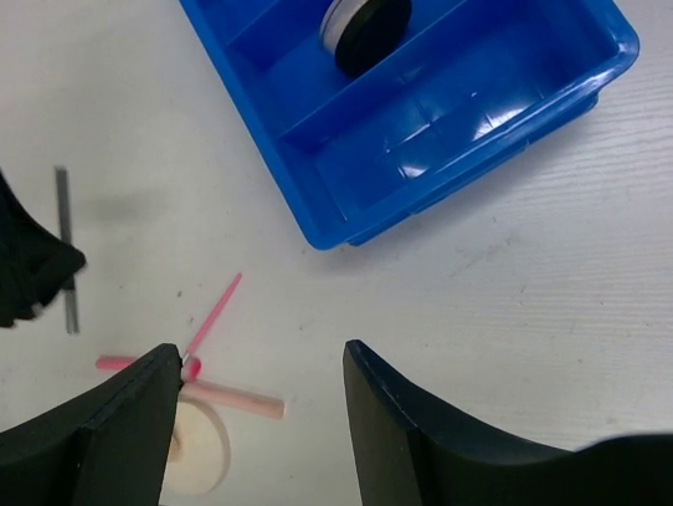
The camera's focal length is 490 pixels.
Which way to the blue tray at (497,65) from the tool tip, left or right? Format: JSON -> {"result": "right"}
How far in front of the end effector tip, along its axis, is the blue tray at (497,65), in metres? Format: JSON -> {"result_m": 0.245}
